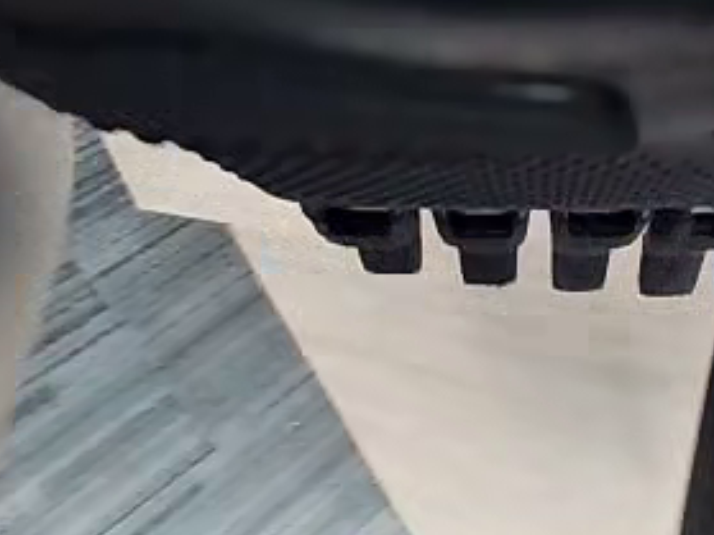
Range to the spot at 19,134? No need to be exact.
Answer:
12 cm
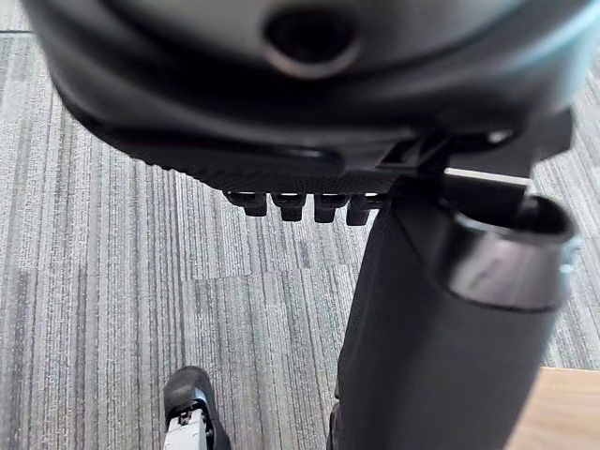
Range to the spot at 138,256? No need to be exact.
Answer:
44 cm
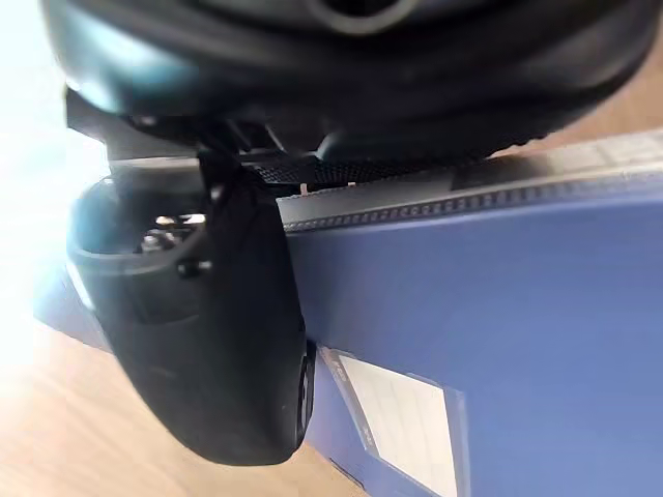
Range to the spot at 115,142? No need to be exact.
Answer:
5 cm
